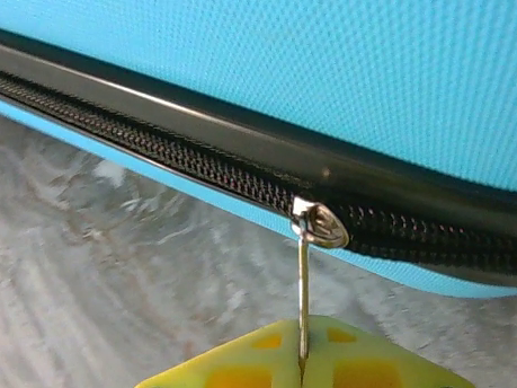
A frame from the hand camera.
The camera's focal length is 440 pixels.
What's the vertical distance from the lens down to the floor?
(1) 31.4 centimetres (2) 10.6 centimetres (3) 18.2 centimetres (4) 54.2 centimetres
3
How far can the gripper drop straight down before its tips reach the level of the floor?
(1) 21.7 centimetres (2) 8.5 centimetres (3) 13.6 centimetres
2
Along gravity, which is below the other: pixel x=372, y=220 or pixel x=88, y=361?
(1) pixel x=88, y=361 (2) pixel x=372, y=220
1
